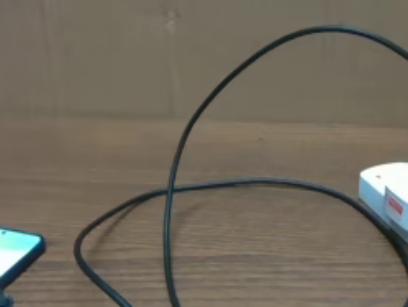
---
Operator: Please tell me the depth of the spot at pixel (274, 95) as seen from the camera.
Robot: 62.1 centimetres
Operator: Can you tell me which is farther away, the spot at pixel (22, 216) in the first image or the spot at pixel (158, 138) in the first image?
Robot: the spot at pixel (158, 138) in the first image
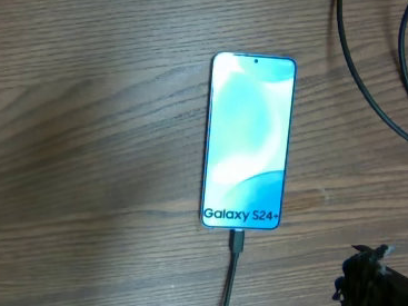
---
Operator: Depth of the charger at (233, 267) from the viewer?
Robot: 35.5 centimetres
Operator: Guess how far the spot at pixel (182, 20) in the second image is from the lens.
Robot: 31.8 centimetres
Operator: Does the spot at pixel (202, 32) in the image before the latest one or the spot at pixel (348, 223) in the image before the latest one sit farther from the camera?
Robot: the spot at pixel (202, 32) in the image before the latest one
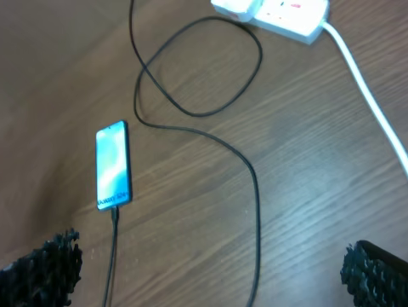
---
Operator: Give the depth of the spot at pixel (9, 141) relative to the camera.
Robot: 71.5 centimetres
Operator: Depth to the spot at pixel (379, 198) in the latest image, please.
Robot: 30.7 centimetres
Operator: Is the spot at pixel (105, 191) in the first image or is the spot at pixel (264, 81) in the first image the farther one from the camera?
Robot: the spot at pixel (264, 81) in the first image
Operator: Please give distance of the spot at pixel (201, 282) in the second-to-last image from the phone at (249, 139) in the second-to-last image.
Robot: 14.4 centimetres
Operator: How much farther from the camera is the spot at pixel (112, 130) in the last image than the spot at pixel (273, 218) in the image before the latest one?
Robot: 18.6 centimetres
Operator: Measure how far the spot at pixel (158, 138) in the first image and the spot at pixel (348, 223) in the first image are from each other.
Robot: 25.2 centimetres
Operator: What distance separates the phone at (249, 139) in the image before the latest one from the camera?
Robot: 33.6 centimetres
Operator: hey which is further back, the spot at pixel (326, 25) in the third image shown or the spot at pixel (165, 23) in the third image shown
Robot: the spot at pixel (165, 23) in the third image shown
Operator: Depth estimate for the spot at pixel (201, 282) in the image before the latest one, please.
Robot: 35.3 centimetres
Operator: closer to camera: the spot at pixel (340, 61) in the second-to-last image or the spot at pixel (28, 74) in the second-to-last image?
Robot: the spot at pixel (28, 74) in the second-to-last image
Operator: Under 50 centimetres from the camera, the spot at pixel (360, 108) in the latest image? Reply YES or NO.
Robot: YES
